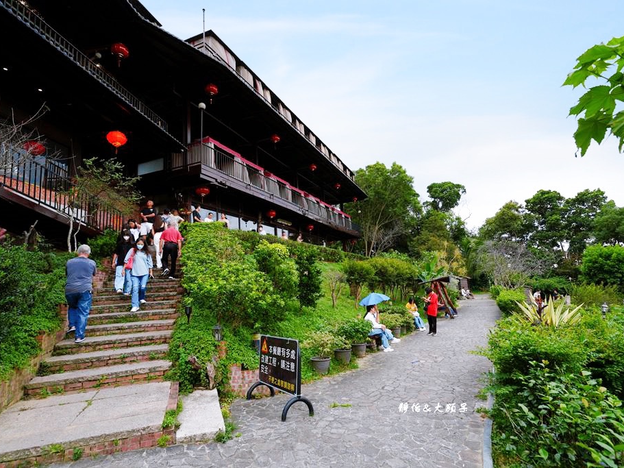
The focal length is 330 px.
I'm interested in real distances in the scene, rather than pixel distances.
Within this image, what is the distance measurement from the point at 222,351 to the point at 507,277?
3209 centimetres

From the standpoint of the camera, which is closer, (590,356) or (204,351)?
(590,356)

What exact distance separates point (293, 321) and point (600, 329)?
640cm

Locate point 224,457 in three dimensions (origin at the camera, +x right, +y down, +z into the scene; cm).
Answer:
(-99, 254, 382)

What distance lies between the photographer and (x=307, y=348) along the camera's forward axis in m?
7.76

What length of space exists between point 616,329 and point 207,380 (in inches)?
265

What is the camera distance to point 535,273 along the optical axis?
36.1m

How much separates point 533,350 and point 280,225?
18043mm

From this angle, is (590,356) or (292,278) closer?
(590,356)

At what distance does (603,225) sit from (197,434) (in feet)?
158

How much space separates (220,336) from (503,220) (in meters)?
50.2

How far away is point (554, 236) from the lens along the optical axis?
44183 mm

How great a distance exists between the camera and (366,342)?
915 cm

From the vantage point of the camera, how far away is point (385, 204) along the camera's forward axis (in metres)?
32.3

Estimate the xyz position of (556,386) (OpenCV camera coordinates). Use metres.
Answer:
(2.66, 1.65, 3.56)

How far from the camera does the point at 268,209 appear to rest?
19200 mm

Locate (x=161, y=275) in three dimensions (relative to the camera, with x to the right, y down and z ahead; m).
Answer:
(-4.43, 1.22, 9.99)

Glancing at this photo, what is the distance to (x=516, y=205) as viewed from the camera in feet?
158

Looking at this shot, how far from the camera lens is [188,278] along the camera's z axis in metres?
8.18

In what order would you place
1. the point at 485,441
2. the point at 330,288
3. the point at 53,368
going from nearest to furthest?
the point at 485,441 → the point at 53,368 → the point at 330,288

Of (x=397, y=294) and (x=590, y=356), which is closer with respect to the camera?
(x=590, y=356)

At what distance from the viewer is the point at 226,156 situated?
49.6 ft

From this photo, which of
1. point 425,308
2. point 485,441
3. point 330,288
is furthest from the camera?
point 425,308
